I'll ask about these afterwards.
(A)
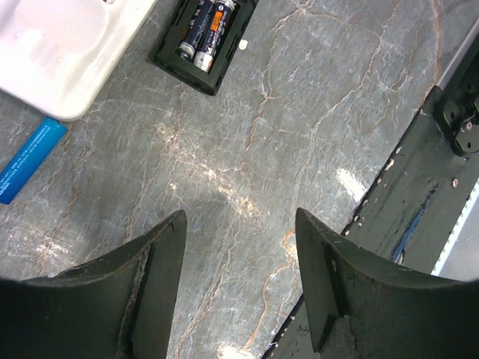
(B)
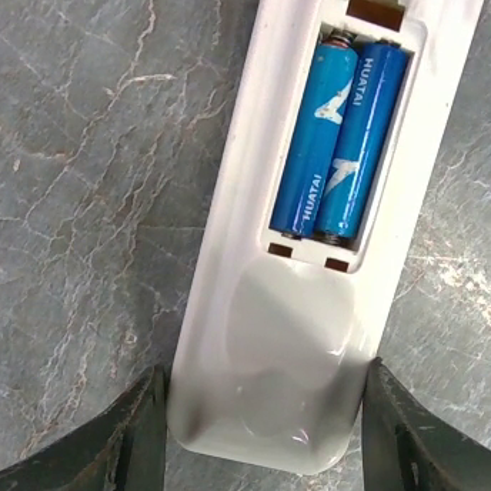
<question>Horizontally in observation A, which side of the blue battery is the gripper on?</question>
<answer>right</answer>
